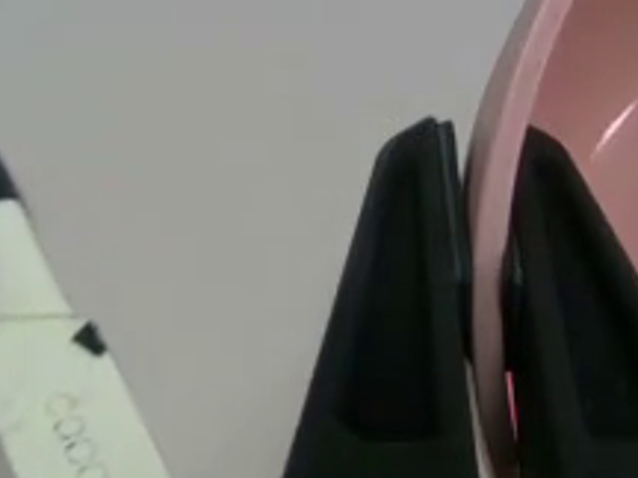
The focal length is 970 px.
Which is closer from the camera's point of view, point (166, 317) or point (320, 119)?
point (166, 317)

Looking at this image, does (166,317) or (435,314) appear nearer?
(435,314)

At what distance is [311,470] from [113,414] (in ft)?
0.864

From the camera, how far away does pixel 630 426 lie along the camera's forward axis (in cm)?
8.0

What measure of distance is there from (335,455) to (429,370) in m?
0.013

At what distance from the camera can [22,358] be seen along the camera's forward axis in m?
0.332

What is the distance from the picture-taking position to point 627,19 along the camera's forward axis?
14.3 cm

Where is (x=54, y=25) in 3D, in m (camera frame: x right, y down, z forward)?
(-0.124, -0.102, 0.466)

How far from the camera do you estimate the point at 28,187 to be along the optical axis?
394mm

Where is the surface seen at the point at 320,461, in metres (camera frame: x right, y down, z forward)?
(0.000, 0.018, 0.078)

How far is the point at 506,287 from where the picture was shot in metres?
0.099

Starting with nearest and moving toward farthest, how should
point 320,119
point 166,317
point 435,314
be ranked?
1. point 435,314
2. point 166,317
3. point 320,119

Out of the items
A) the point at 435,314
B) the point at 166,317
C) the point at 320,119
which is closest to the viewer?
the point at 435,314

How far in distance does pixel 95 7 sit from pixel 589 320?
0.433 metres

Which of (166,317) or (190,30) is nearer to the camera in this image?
(166,317)

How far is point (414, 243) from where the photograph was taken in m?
0.101

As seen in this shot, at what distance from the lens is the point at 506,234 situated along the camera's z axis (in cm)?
10.1

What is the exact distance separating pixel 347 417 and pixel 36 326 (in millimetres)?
276

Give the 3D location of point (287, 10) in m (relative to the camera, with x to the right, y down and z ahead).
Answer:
(-0.016, -0.125, 0.528)

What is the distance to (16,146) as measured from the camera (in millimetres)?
407

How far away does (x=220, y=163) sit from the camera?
1.420 feet

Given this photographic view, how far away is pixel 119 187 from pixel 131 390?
9.9 cm

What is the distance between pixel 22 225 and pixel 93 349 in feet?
0.191
